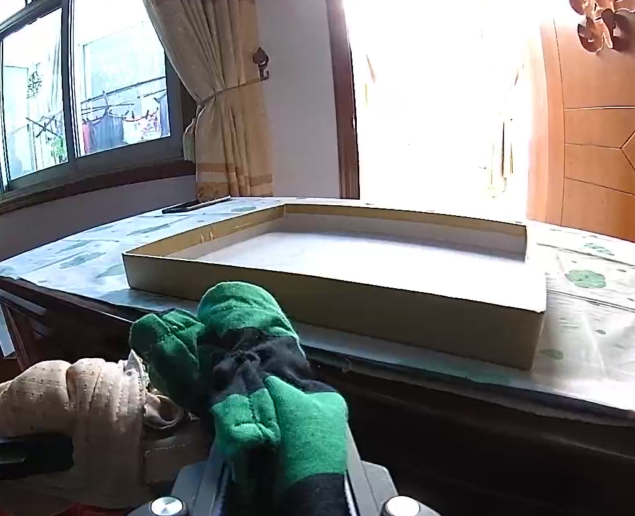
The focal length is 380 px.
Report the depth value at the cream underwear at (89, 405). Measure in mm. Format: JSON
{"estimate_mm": 124}
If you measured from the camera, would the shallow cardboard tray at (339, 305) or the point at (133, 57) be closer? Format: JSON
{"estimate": "shallow cardboard tray at (339, 305)"}
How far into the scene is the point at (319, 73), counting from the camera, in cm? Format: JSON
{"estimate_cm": 119.7}
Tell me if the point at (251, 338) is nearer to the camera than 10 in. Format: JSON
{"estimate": true}
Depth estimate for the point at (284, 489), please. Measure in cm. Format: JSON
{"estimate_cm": 7.7}
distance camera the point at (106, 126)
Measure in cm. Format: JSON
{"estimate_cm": 138.1}
